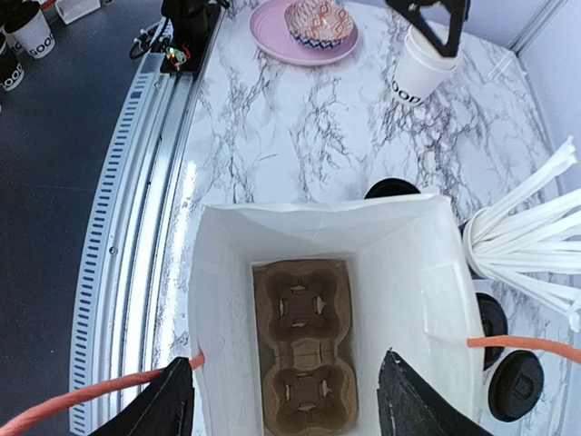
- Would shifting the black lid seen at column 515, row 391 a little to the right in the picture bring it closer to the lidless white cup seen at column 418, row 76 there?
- No.
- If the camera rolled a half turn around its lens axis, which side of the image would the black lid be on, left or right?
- Left.
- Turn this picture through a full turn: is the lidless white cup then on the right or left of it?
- Right.
